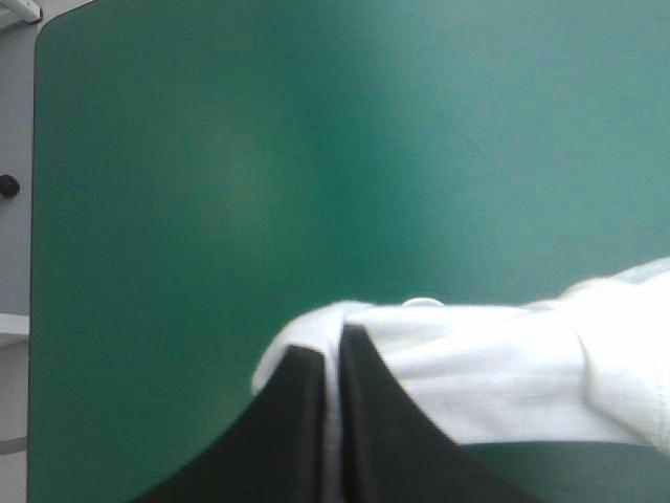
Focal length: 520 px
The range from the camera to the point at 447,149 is 41 cm.
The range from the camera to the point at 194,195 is 47 cm.
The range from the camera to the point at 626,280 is 35 cm.
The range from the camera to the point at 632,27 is 40 cm.
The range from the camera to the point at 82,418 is 44 cm.
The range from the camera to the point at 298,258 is 42 cm.
